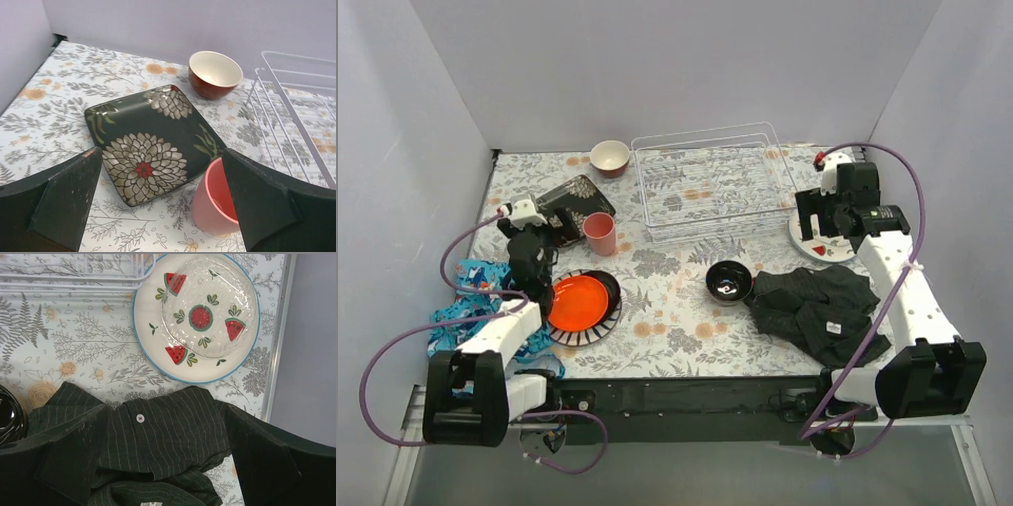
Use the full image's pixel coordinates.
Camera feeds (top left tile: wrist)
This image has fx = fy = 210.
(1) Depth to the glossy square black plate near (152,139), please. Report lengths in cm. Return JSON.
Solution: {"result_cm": 35.8}
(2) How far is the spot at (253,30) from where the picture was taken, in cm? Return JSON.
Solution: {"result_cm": 46.5}
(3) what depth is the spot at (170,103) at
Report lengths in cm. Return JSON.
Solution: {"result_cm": 40.8}
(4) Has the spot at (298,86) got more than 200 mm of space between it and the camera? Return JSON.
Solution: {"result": true}
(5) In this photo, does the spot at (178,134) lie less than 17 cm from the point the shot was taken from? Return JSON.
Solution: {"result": false}
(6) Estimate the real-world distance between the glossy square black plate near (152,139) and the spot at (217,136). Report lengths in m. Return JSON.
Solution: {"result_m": 0.113}
